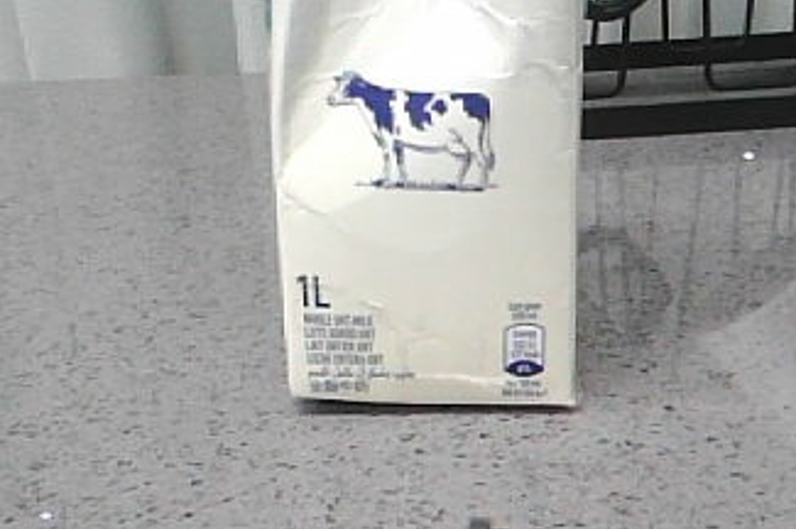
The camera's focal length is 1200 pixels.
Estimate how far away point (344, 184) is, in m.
0.286
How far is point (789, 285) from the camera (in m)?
0.379
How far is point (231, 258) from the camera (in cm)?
42.4
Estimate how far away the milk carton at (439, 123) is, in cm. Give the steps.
Physical span ≈ 7.1 cm
Edge pixels: (273, 123), (576, 123)
Apparent span = 576 − 273 = 303 px
Depth = focal length × physical span / apparent span = 1200 × 7.1 / 303 = 28.1 cm
